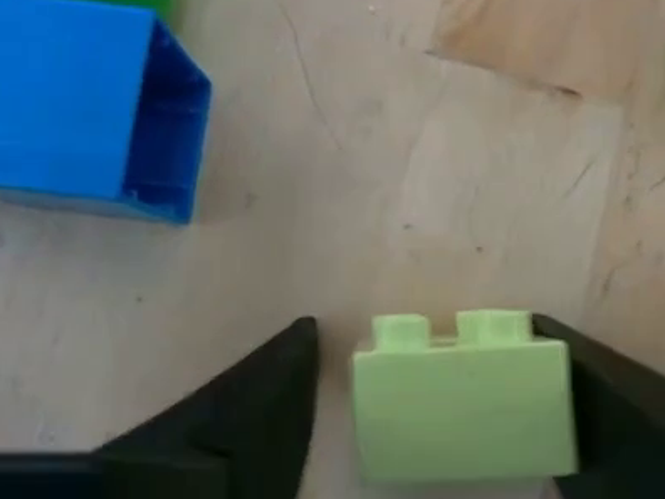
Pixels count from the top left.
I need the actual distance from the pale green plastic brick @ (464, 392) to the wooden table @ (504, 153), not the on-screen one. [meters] 0.055 meters
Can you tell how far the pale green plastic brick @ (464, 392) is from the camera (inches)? 3.0 inches
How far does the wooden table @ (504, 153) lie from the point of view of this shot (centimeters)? 11.0 centimeters
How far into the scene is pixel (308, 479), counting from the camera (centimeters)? 10.7 centimeters
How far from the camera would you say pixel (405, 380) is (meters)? 0.077 meters
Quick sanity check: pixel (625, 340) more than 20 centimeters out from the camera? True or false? false
